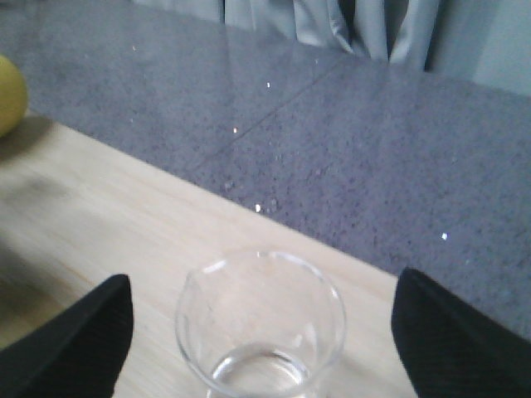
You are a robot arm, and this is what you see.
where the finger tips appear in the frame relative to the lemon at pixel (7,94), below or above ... below
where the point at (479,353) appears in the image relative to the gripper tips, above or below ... below
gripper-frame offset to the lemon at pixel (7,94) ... 0.171 m to the left; 0.035 m up; 0.179 m forward
